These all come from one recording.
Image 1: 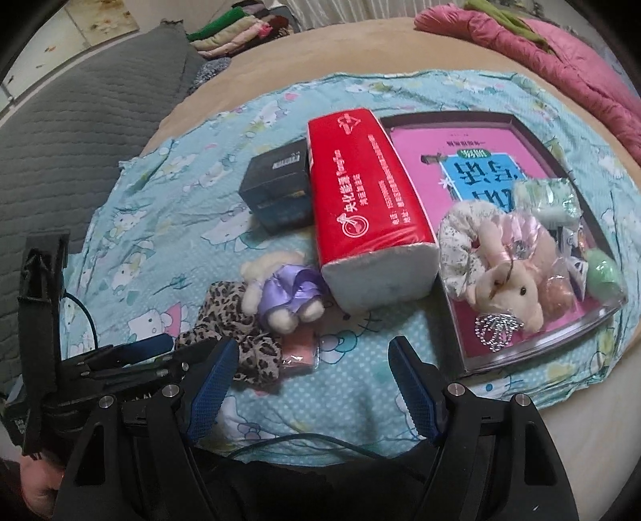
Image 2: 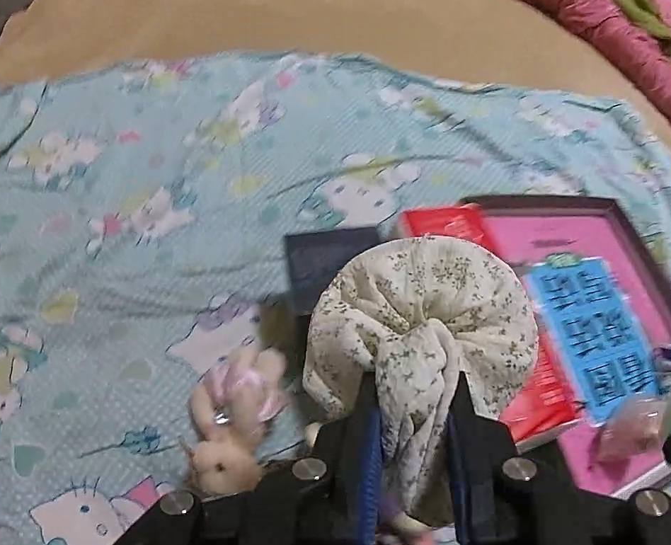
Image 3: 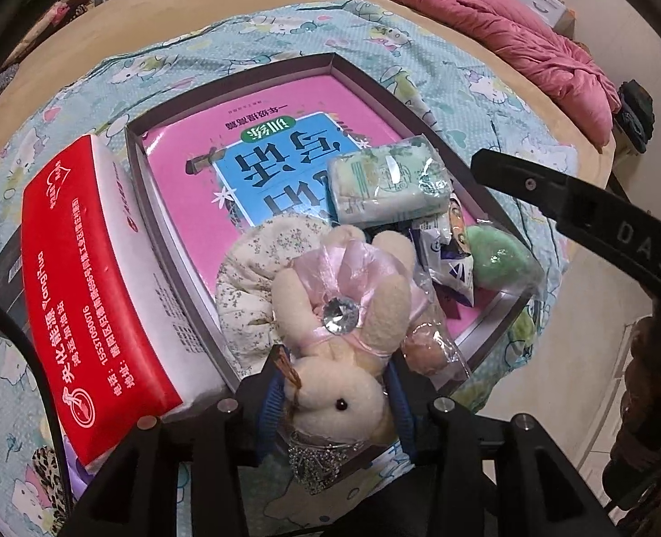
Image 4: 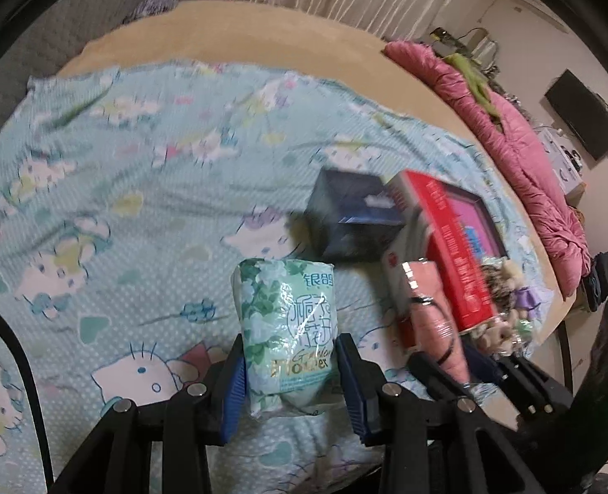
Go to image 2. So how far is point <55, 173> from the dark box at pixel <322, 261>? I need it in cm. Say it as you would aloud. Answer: thirty-three centimetres
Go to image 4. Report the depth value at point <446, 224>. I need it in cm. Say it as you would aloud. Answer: twenty-three centimetres
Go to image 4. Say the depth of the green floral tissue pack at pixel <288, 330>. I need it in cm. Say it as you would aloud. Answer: ten centimetres
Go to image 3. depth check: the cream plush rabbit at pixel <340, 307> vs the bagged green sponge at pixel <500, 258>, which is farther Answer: the bagged green sponge
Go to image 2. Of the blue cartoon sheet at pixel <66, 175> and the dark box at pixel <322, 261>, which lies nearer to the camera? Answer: the dark box
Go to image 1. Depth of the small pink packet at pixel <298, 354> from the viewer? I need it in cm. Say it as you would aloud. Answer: eighteen centimetres
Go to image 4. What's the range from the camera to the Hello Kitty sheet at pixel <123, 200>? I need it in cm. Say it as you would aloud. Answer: twenty-two centimetres
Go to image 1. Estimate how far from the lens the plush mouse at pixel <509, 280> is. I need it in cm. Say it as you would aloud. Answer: twelve centimetres
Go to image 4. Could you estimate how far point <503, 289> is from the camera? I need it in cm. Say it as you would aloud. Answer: twenty-five centimetres
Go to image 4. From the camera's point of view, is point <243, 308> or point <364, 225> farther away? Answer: point <364, 225>
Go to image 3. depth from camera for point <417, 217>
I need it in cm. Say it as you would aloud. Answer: eighteen centimetres
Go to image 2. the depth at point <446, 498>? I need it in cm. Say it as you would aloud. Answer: ten centimetres
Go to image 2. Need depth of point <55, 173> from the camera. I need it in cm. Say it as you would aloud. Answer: forty centimetres
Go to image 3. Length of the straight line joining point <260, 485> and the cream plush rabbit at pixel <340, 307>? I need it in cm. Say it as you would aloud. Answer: thirteen centimetres
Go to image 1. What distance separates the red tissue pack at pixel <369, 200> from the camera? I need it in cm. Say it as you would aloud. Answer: fifteen centimetres
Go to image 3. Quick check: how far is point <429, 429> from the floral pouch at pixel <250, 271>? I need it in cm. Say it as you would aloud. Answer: twelve centimetres
